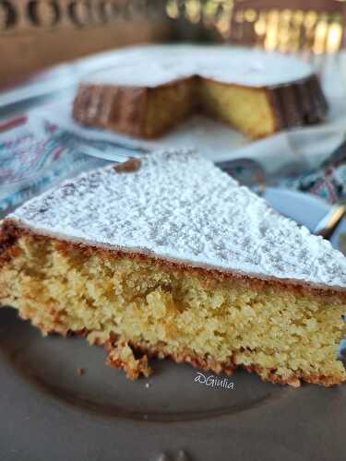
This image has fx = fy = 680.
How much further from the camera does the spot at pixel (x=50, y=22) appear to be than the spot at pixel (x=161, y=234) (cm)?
~41.2 centimetres
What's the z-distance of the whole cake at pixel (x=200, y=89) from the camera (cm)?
~70.3 centimetres
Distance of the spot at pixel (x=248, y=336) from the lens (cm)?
~45.8 centimetres
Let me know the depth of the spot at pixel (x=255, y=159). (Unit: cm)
~62.0 centimetres
